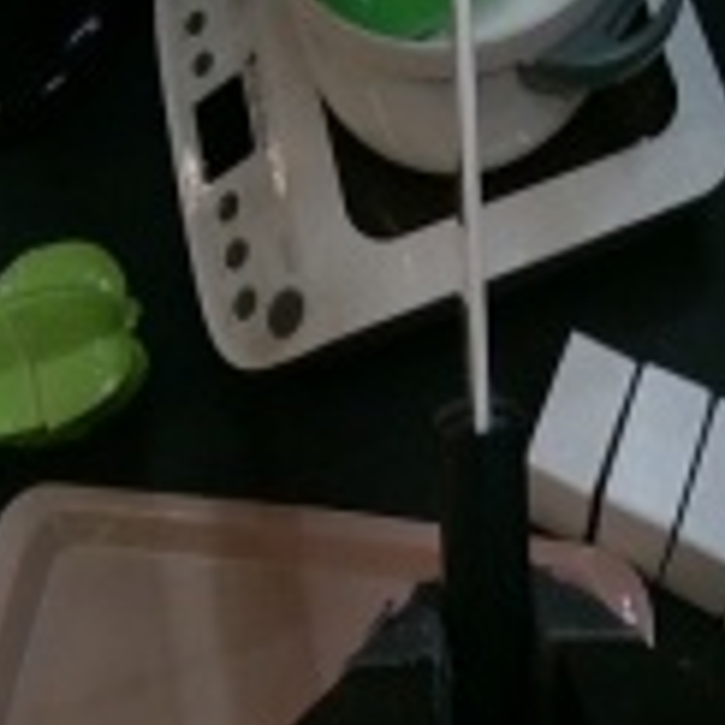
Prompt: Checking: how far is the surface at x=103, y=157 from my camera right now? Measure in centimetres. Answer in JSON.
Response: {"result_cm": 40.1}

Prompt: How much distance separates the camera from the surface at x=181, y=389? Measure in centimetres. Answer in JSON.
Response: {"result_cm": 35.7}

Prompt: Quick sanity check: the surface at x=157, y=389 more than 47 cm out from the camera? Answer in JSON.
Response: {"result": false}

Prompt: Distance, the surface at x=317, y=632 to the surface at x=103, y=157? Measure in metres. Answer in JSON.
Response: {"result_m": 0.179}

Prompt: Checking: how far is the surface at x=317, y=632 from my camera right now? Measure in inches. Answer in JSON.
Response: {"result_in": 12.5}

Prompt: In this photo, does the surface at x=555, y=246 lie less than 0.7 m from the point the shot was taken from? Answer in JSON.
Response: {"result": true}

